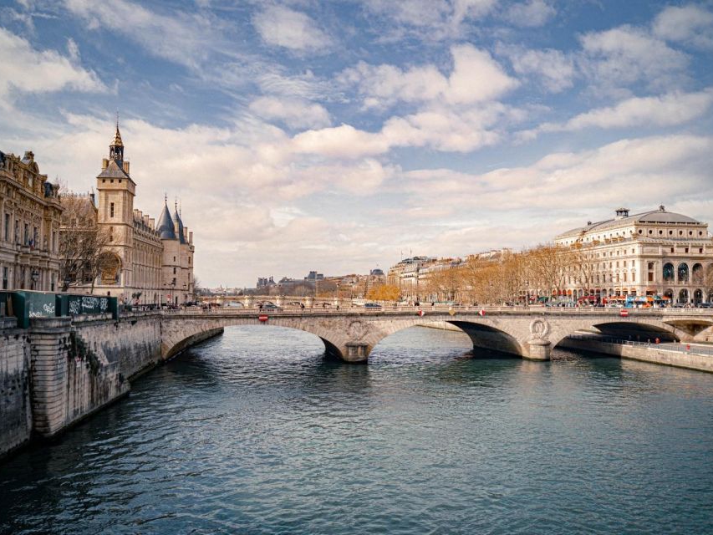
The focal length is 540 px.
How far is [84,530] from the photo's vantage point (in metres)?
16.1

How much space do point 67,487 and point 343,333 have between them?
3147 cm

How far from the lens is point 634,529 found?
1714 cm

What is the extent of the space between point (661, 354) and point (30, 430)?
4937 cm

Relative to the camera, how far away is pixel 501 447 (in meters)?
24.6

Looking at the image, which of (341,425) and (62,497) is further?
(341,425)

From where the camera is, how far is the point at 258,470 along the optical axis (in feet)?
70.1

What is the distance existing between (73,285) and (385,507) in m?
59.3

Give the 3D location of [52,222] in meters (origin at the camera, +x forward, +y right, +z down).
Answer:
(48.72, -28.04, -4.11)

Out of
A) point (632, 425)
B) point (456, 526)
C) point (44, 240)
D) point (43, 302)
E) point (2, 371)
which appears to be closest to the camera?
point (456, 526)

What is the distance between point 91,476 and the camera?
1998cm

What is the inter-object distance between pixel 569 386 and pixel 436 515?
983 inches

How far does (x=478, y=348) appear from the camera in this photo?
64.1 meters

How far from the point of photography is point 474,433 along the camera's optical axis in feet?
88.2

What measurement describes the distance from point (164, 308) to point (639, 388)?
3968 centimetres

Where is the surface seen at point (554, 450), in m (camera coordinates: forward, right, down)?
(24.22, 8.83, 8.20)

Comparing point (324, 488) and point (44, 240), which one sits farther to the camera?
point (44, 240)

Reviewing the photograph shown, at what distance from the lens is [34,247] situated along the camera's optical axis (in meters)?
44.8

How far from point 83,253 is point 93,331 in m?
32.5

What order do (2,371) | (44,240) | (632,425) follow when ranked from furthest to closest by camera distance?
(44,240), (632,425), (2,371)

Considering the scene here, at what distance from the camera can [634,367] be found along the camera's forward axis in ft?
159

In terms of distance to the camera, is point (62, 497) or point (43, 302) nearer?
point (62, 497)

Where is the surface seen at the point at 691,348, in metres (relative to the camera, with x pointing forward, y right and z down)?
(50.11, 30.72, 7.41)
